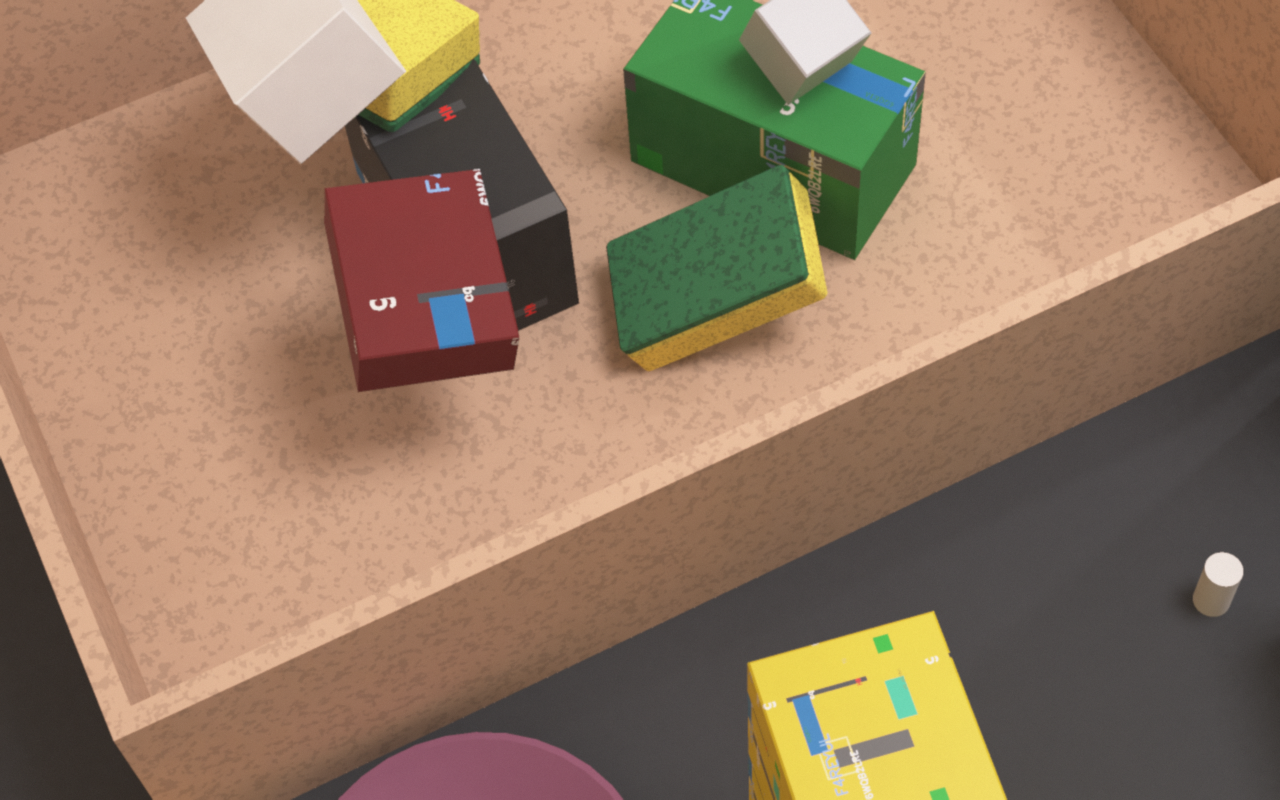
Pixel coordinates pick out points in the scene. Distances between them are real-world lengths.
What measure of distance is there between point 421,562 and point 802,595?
0.562 feet

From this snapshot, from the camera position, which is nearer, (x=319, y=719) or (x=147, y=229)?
(x=319, y=719)

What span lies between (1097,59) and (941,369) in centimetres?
29.0

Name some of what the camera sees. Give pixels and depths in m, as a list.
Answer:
- block [803, 42]: 0.974 m

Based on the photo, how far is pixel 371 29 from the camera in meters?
0.964

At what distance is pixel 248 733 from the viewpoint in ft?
2.820

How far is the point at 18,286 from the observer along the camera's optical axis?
3.497 feet

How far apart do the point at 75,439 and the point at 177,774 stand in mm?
222

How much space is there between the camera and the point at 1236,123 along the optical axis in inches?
41.75

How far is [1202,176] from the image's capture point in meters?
1.066

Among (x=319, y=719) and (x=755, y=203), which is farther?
(x=755, y=203)

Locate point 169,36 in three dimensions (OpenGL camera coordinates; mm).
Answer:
(-238, 183, -1098)

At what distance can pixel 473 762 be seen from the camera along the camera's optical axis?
2.992 feet

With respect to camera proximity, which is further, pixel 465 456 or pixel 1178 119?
pixel 1178 119

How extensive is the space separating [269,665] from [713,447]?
0.633ft

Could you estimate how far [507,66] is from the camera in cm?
112.2

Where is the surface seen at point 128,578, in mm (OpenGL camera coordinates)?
(-230, -80, -980)

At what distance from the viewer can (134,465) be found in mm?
1010
